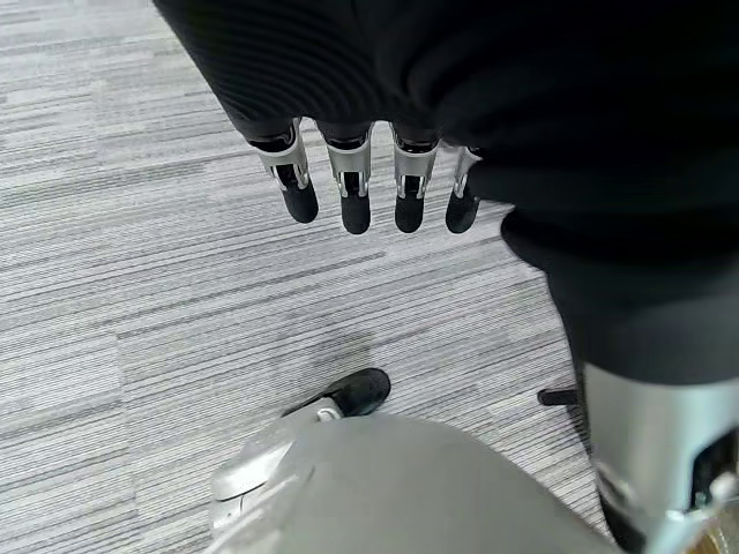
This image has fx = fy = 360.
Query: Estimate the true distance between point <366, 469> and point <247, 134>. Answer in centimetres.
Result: They're about 15.1 centimetres apart.
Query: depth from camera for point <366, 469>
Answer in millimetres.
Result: About 173 millimetres from the camera.
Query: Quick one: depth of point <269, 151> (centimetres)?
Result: Depth: 13.1 centimetres.
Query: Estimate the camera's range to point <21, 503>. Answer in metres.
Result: Estimated at 0.502 metres.
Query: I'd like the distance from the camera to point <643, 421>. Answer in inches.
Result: About 2.7 inches.
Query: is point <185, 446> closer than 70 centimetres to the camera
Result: Yes
